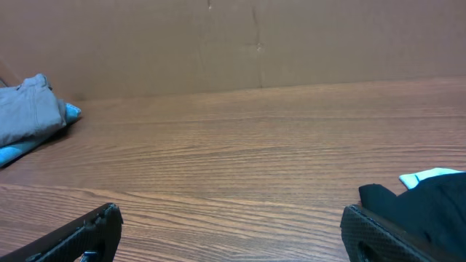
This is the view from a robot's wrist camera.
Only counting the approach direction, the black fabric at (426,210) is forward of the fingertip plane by 12 centimeters.
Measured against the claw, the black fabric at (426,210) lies right.
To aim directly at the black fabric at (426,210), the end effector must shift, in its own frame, down.
